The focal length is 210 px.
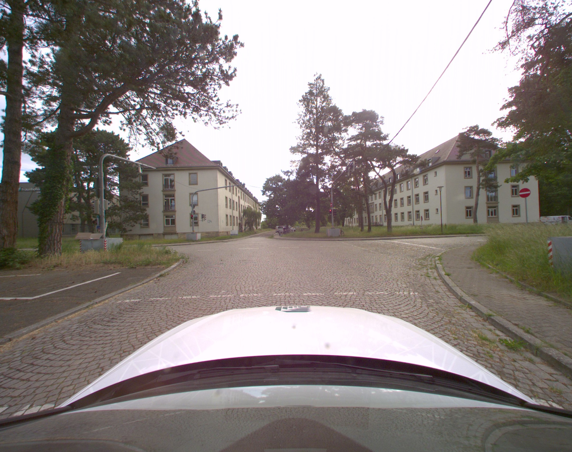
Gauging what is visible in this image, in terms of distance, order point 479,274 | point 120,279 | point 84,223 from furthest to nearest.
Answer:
point 84,223
point 120,279
point 479,274

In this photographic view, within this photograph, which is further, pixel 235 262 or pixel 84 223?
pixel 84 223

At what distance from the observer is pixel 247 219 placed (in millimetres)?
56223

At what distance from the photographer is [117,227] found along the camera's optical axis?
2934cm

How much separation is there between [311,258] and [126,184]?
104ft

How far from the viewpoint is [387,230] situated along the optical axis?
2506 centimetres

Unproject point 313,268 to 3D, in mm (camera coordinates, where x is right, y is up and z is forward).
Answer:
(854, -1548, 7707)

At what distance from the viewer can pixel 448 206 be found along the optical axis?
1483 inches

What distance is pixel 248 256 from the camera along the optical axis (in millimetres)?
11660

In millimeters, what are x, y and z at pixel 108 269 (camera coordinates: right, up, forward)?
(-6778, -1654, 7971)

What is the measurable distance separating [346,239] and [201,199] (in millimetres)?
25704

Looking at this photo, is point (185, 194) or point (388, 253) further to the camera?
point (185, 194)

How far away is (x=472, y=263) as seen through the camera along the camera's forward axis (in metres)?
7.76

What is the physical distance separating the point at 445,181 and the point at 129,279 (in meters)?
46.1

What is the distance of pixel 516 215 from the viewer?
38089 millimetres

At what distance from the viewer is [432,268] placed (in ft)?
24.7

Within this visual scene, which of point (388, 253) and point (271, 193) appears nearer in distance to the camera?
point (388, 253)

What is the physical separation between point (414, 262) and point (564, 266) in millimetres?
4720

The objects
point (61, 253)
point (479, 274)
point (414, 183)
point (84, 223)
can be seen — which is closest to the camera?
point (479, 274)

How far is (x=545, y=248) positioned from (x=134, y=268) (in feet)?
39.8

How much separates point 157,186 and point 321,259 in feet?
120

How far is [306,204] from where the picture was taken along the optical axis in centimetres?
3116

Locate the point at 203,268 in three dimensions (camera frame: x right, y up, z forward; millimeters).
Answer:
(-3441, -1710, 8543)
